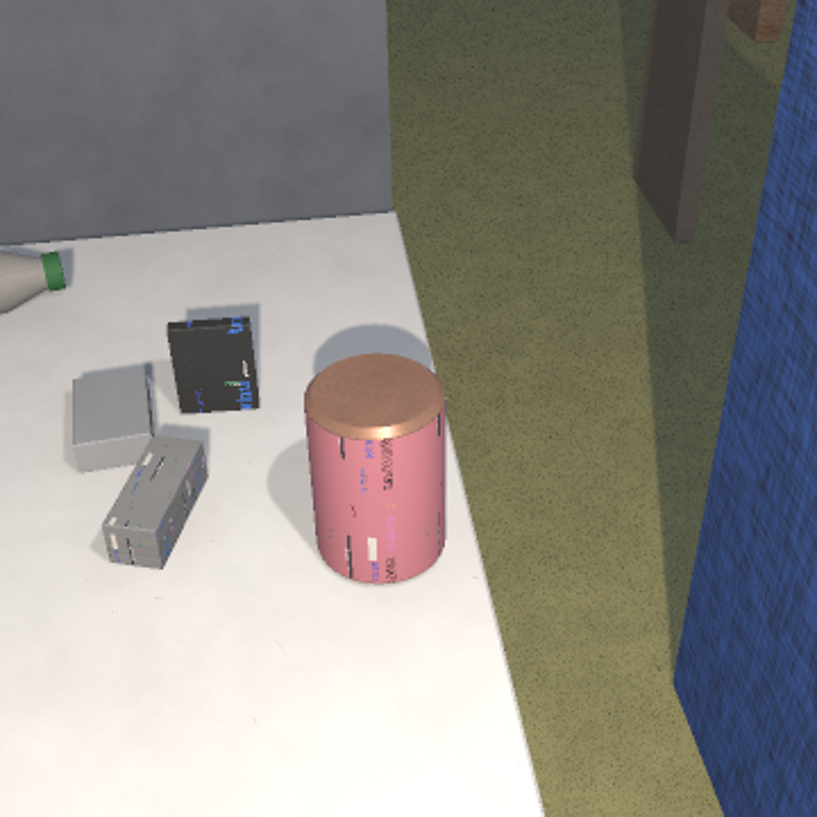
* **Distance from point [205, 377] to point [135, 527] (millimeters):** 147 mm
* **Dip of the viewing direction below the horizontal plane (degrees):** 37°
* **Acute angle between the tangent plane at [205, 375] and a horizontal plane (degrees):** 90°
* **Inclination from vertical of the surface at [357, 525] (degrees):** 0°
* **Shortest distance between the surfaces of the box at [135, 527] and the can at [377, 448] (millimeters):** 81 mm
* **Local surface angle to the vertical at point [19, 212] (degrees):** 0°
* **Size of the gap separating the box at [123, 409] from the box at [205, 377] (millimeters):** 19 mm
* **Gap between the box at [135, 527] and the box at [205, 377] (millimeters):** 60 mm
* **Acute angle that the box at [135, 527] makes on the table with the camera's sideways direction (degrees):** 80°
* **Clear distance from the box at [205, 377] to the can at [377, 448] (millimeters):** 118 mm
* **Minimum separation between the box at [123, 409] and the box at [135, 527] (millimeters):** 12 mm
